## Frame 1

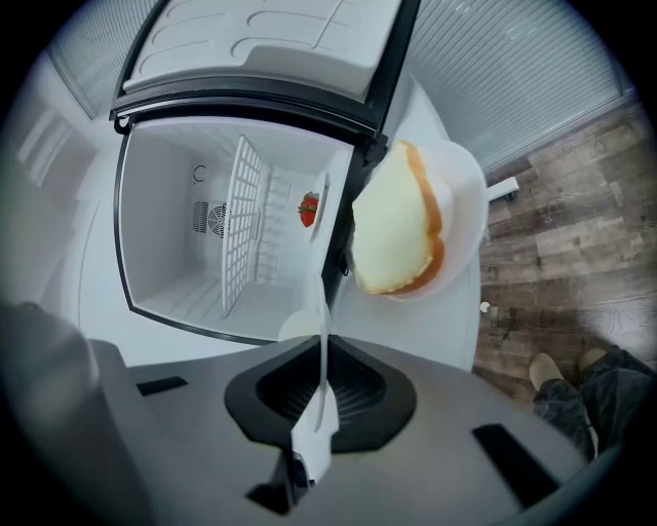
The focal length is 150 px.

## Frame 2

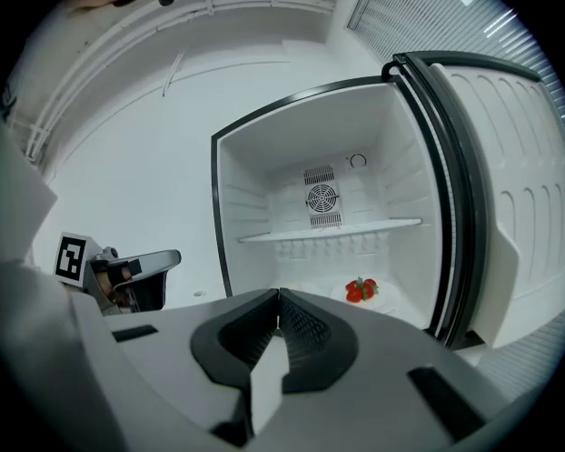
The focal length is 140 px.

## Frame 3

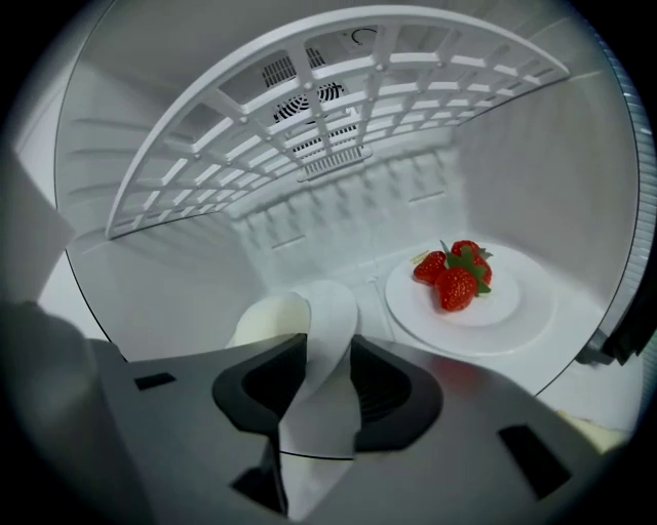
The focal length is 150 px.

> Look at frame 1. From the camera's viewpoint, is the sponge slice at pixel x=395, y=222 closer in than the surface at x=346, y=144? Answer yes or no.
Yes.
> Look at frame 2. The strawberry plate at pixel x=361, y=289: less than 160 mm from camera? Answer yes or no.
No.
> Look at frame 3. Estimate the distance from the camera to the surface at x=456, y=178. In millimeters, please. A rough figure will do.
166
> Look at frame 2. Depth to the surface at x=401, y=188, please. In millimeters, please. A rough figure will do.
222
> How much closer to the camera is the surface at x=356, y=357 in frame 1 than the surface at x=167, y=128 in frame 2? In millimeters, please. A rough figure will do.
519
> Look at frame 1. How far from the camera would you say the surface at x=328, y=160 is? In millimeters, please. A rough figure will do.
260
